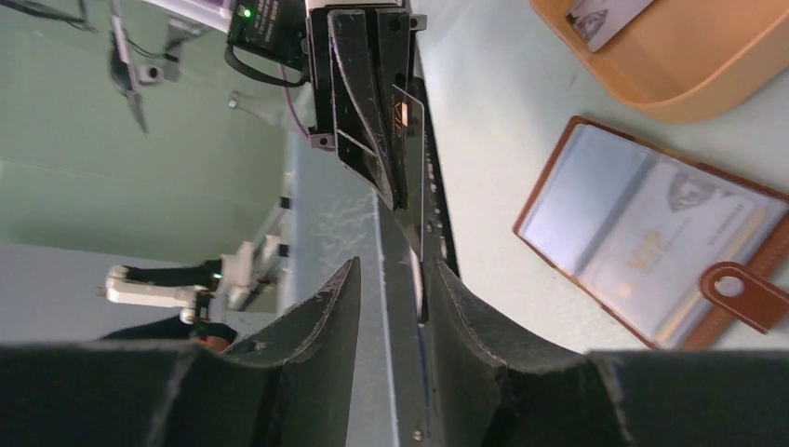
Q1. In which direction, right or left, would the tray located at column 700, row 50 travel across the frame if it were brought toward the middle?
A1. left

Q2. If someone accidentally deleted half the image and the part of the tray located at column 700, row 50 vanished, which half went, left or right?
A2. right

